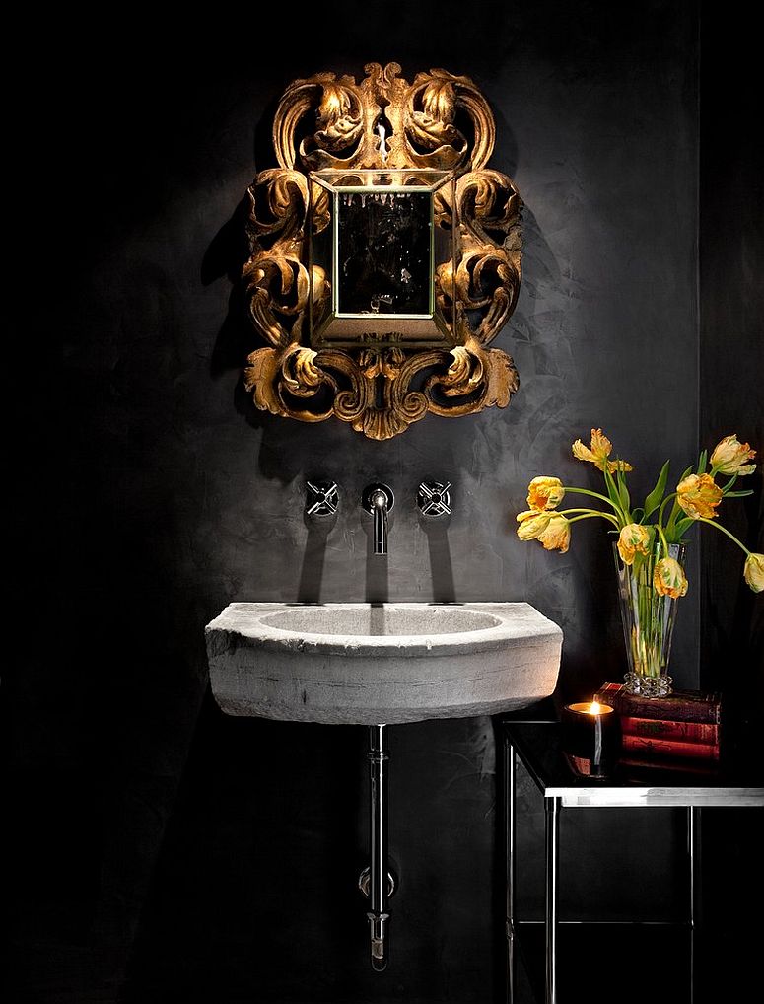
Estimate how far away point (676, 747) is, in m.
1.442
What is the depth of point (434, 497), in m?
1.833
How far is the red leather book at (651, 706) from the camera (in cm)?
144.9
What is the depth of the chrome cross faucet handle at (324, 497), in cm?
183.0
